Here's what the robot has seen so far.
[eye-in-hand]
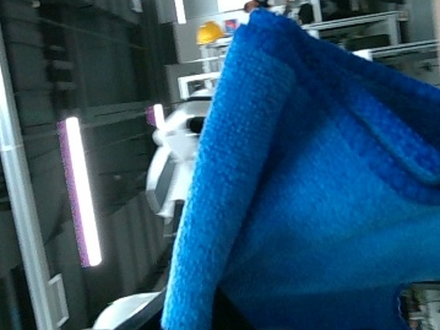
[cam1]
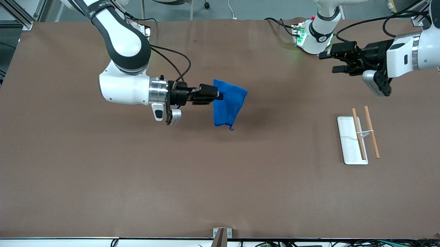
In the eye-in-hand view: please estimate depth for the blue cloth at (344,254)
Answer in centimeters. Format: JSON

{"estimate_cm": 13.2}

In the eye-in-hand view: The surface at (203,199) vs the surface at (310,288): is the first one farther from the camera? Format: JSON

{"estimate": false}

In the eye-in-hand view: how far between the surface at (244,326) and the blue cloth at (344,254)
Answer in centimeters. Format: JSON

{"estimate_cm": 3.5}

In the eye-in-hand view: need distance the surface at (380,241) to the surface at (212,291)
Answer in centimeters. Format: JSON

{"estimate_cm": 4.9}

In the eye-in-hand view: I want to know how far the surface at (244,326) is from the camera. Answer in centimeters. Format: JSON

{"estimate_cm": 11.8}

